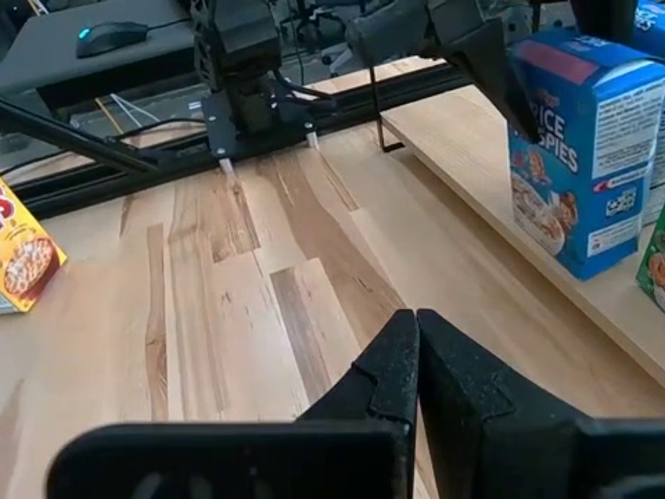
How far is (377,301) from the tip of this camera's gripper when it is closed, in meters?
0.231

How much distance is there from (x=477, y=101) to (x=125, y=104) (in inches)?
23.70

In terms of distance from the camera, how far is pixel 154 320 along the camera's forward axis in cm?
37.1

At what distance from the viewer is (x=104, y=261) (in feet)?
1.474

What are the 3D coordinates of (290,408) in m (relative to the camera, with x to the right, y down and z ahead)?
(-0.026, 0.100, 0.285)

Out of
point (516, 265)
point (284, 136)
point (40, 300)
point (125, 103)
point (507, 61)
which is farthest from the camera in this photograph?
point (125, 103)

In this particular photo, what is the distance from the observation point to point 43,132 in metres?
0.482

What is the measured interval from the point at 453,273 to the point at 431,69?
388mm

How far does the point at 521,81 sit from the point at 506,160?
145 millimetres

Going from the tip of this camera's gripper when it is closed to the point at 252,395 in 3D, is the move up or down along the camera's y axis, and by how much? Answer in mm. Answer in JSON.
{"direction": "down", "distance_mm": 77}

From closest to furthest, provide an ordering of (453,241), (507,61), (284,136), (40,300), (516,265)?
(507,61) → (516,265) → (453,241) → (40,300) → (284,136)

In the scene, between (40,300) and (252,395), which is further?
(40,300)

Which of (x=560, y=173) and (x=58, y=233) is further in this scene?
(x=58, y=233)

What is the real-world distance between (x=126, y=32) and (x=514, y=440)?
92.7 centimetres

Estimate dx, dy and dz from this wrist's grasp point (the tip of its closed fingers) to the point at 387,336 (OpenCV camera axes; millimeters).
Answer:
(-11, -2, -22)

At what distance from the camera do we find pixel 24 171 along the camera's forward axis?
61.7 centimetres

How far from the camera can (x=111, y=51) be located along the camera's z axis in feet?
2.613

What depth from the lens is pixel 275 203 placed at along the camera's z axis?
469 millimetres

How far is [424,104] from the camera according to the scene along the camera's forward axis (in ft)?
1.549

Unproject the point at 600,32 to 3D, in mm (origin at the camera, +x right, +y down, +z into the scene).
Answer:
(139, -113, 218)

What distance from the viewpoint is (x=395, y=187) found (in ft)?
1.470

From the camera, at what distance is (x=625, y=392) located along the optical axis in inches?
9.52

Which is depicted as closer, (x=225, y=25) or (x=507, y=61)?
(x=507, y=61)

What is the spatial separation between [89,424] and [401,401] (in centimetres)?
31.3

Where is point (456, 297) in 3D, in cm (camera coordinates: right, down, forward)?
(9.2, 3.5, 32.4)

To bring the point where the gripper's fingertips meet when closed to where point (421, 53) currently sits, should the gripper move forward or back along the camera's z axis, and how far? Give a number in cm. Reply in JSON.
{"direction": "forward", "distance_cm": 10.3}

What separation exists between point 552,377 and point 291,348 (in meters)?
0.173
